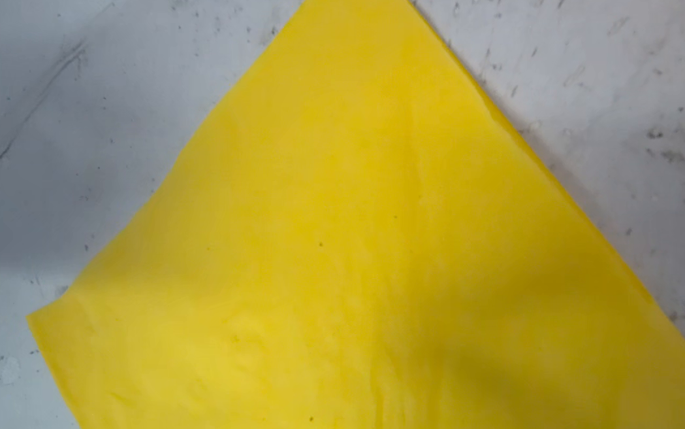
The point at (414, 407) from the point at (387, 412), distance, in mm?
About 9 millimetres
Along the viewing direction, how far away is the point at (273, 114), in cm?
About 15.9 centimetres
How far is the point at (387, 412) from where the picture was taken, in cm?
About 13.2 centimetres
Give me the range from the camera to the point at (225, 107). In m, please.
About 0.170 metres
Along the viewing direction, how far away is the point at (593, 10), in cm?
About 10.9 centimetres
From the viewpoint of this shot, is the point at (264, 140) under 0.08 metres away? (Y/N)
N
